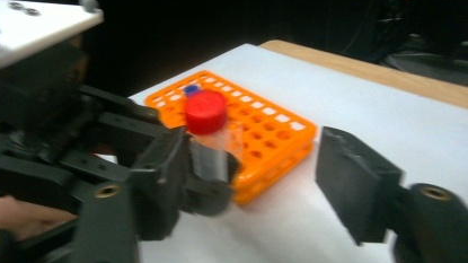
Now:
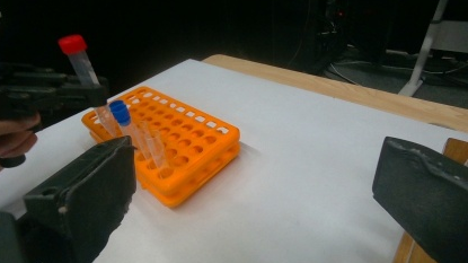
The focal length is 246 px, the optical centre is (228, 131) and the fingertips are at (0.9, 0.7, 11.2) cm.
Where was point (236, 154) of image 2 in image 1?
[308, 152]
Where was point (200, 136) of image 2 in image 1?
[271, 130]
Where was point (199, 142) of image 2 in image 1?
[271, 137]
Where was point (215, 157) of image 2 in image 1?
[291, 155]
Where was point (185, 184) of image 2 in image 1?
[258, 181]
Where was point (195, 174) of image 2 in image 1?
[269, 171]
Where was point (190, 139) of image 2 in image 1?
[260, 132]
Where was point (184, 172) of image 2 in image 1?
[258, 168]
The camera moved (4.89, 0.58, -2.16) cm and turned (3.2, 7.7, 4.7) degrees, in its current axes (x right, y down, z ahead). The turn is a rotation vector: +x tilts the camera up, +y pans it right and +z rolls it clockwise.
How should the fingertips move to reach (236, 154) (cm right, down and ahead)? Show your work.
Match in image 1: (308, 152)
Lens distortion: small
With the camera's turn undone = (308, 152) rotated by (-3.2, -7.7, -4.7) degrees = (275, 160)
Disparity in x = 275 - 236 = 39 px
Pixels from centre = 275 - 228 = 47 px
Depth = (focal length · move right - pixels from centre · move ahead) / disparity = (246 · 4.89 - 47 · (-2.16)) / 39 = (1202.94 - (-101.52)) / 39 = 1304.46 / 39 = 33.4 cm
Right of the camera = (x - centre x) · depth / focal length = (236 - 228) · 33.4 / 246 = 1.1 cm
Down from the camera = (y - centre y) · depth / focal length = (154 - 131) · 33.4 / 246 = 3.1 cm
Offset = (right, down, depth) - fingertips = (1.1, 3.1, 33.4) - (0.9, 0.7, 11.2) = (0.2, 2.4, 22.2) cm
Between the fingers? no
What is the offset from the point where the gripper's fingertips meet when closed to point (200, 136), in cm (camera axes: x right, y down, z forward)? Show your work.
Match in image 1: (271, 130)
Lens distortion: small
With the camera's turn undone = (271, 130) rotated by (-3.2, -7.7, -4.7) degrees = (238, 142)
Disparity in x = 238 - 200 = 38 px
Pixels from centre = 238 - 228 = 10 px
Depth = (focal length · move right - pixels from centre · move ahead) / disparity = (246 · 4.89 - 10 · (-2.16)) / 38 = (1202.94 - (-21.6)) / 38 = 1224.54 / 38 = 32.2 cm
Right of the camera = (x - centre x) · depth / focal length = (200 - 228) · 32.2 / 246 = -3.7 cm
Down from the camera = (y - centre y) · depth / focal length = (136 - 131) · 32.2 / 246 = 0.7 cm
Offset = (right, down, depth) - fingertips = (-3.7, 0.7, 32.2) - (0.9, 0.7, 11.2) = (-4.6, 0.0, 21.0) cm
Between the fingers? no
